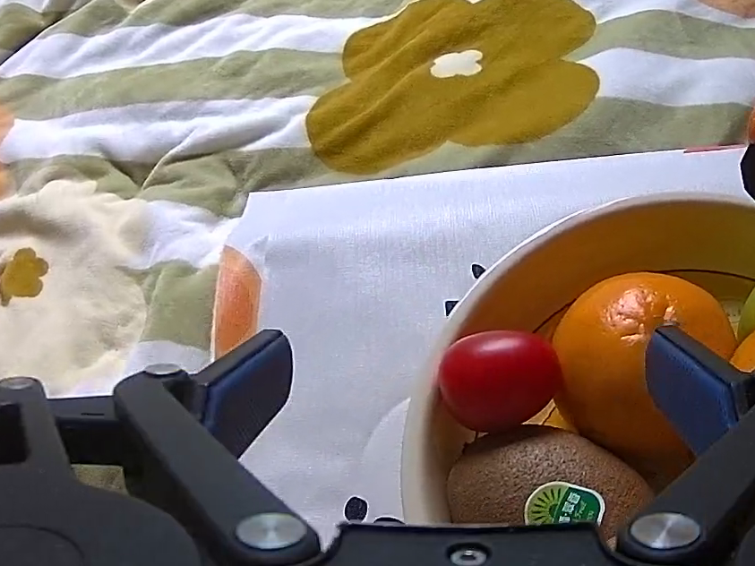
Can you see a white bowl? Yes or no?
Yes
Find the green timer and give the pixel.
Not in frame
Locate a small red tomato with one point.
(500, 378)
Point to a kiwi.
(552, 481)
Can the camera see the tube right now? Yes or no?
No
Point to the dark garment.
No dark garment visible
